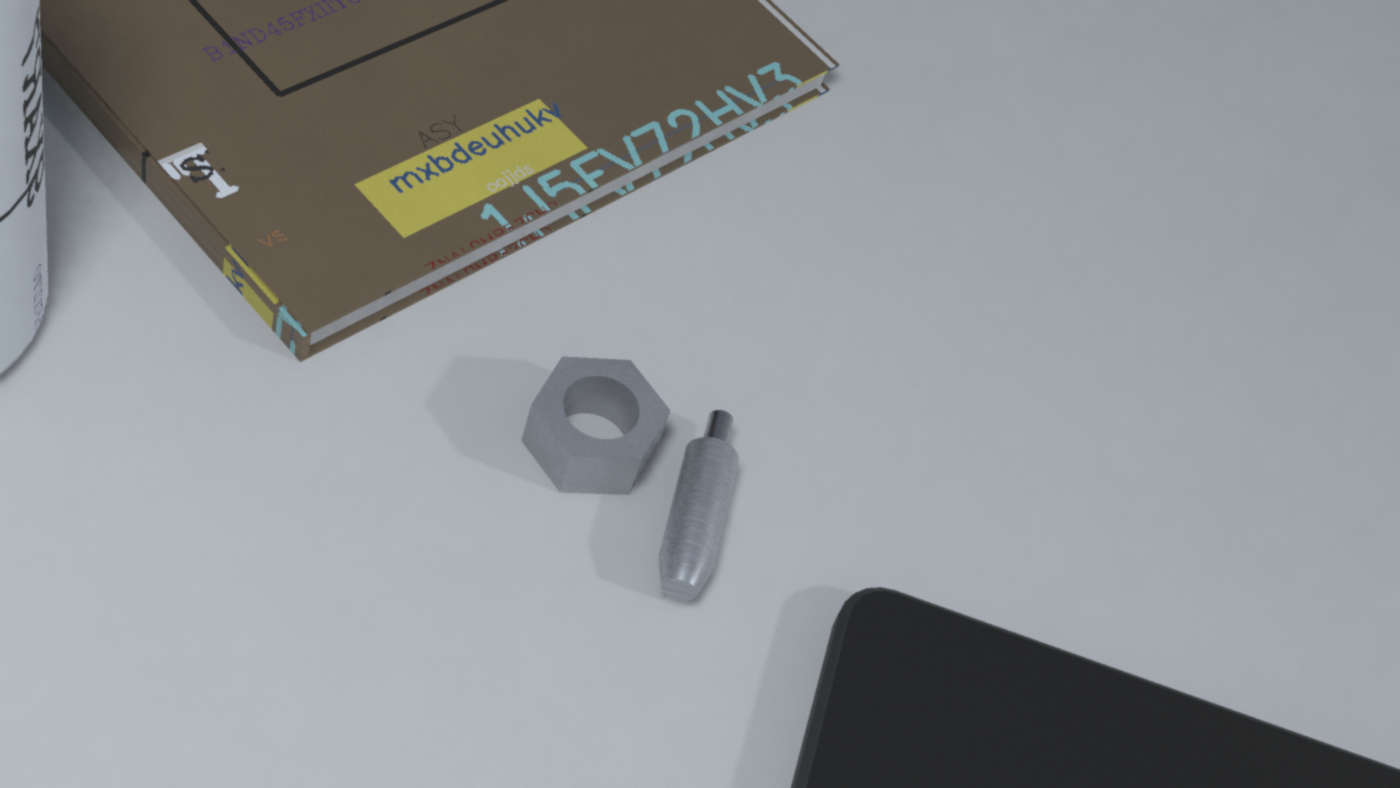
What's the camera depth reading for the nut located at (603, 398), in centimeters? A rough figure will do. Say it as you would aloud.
Forty-four centimetres
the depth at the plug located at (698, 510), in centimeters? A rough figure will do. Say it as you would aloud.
Forty-two centimetres
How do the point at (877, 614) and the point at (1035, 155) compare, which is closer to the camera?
The point at (877, 614)
